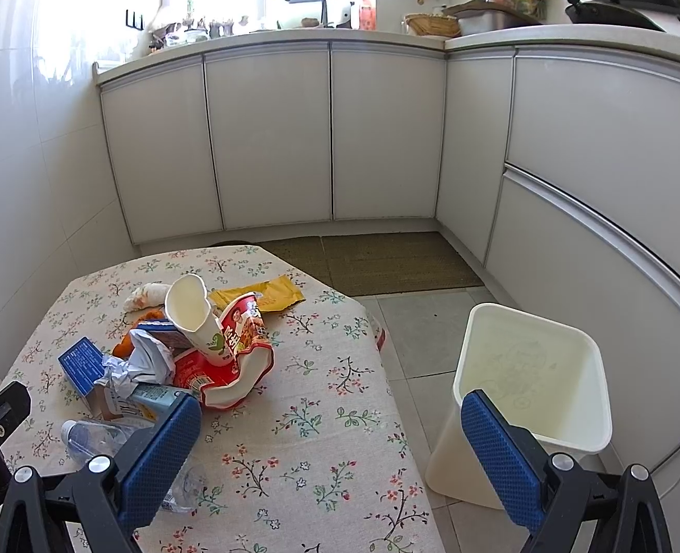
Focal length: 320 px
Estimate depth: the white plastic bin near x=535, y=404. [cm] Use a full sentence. The z-distance from the camera to the white plastic bin near x=535, y=404 is 47 centimetres.
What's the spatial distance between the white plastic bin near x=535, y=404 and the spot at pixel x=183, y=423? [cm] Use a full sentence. The distance of the white plastic bin near x=535, y=404 from the spot at pixel x=183, y=423 is about 59 centimetres.
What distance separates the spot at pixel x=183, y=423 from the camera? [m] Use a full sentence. Looking through the camera, the spot at pixel x=183, y=423 is about 0.08 metres away.
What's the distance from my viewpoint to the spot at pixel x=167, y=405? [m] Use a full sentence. The range from the camera to the spot at pixel x=167, y=405 is 0.24 metres.
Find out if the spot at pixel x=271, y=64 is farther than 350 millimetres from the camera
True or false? true
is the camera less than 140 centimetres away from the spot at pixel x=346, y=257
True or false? true
